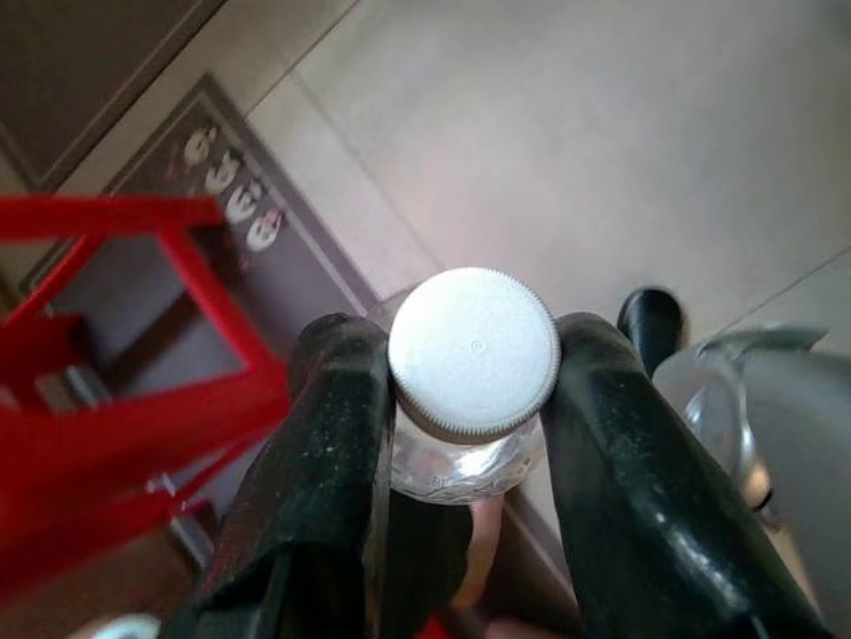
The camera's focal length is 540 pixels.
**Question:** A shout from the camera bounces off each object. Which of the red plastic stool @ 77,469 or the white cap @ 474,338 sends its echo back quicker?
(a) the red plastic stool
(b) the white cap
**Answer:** (b) the white cap

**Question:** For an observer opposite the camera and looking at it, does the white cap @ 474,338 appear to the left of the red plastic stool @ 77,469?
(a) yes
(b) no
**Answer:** (a) yes

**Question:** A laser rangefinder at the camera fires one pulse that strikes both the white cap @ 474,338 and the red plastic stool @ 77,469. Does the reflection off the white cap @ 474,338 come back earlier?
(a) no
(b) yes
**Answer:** (b) yes

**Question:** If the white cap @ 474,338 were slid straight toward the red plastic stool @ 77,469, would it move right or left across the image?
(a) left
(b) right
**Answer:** (a) left

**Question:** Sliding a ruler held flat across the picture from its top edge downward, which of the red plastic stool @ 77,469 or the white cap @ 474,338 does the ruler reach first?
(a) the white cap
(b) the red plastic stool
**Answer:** (a) the white cap

